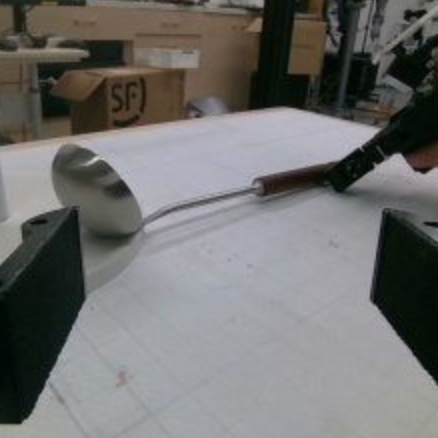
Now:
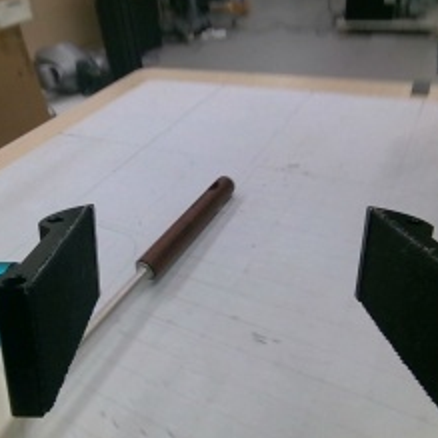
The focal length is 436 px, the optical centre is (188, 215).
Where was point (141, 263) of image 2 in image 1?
[255, 181]
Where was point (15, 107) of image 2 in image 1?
hidden
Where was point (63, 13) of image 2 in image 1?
[222, 75]
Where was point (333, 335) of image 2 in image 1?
hidden
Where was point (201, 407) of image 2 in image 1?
[275, 262]
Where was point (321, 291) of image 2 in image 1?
hidden
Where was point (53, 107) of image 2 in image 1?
hidden
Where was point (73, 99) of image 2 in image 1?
hidden
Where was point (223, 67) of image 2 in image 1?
hidden
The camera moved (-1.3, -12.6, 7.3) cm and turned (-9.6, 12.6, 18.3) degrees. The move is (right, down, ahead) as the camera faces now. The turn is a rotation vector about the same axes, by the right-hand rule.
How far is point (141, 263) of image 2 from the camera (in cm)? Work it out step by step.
In image 1: (255, 181)
Lens distortion: small
Corrected for the turn = (255, 181) rotated by (9.6, -12.6, -18.3) degrees = (134, 103)
Parallax in y = 103 - 263 = -160 px
Pixels from centre = 103 - 215 = -112 px
Depth = (focal length * move down - pixels from centre * move ahead) / parallax = (436 * (-12.6) - (-112) * 7.3) / (-160) = (-5493.6 - (-817.6)) / (-160) = -4676 / (-160) = 29.2 cm
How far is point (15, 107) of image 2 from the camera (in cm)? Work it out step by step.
In image 1: hidden, so can't triangulate
Estimated depth ~ 190.6 cm
